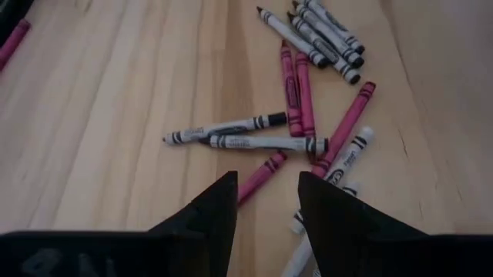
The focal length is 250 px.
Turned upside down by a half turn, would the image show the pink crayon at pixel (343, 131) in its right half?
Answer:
no
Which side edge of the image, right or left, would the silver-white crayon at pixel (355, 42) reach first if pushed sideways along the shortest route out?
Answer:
right
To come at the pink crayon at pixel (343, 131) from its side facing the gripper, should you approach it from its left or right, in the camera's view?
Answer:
left
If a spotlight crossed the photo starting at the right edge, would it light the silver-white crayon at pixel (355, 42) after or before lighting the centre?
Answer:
before
